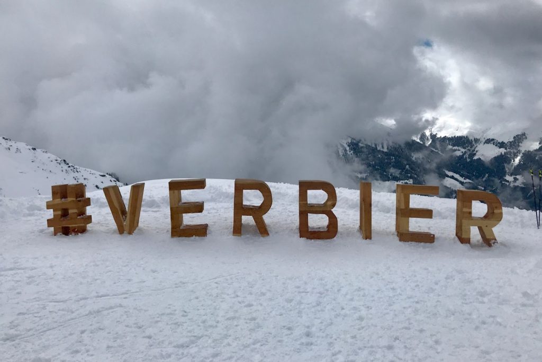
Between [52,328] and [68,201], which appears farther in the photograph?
[68,201]

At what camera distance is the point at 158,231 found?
40.0ft

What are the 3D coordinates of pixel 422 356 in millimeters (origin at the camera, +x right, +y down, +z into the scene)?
(2324, 2702, 5867)

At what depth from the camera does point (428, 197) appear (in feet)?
56.3

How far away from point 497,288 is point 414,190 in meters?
4.02

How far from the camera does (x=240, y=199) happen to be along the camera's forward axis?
1170cm

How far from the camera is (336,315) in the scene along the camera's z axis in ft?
22.9

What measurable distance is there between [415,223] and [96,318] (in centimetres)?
1077

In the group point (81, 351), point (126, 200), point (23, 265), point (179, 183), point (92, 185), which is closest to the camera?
point (81, 351)

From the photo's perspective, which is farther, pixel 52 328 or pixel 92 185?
pixel 92 185

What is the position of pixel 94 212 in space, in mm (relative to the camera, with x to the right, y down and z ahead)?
(-6966, 1232, 15055)

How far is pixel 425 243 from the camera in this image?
11.2 meters

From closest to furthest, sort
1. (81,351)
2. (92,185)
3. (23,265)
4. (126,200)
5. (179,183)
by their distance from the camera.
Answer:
1. (81,351)
2. (23,265)
3. (179,183)
4. (126,200)
5. (92,185)

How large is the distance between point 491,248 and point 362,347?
681 cm

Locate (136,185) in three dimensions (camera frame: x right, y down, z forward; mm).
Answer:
(-4345, 137, 12305)

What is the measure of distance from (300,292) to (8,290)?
597 centimetres

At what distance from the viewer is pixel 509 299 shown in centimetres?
743

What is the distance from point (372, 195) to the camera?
16.5 m

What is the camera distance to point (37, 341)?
6137mm

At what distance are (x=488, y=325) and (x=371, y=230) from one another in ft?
17.7

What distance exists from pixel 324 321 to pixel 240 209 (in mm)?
5477

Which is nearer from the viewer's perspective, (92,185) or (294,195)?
(294,195)

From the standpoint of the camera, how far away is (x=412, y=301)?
293 inches
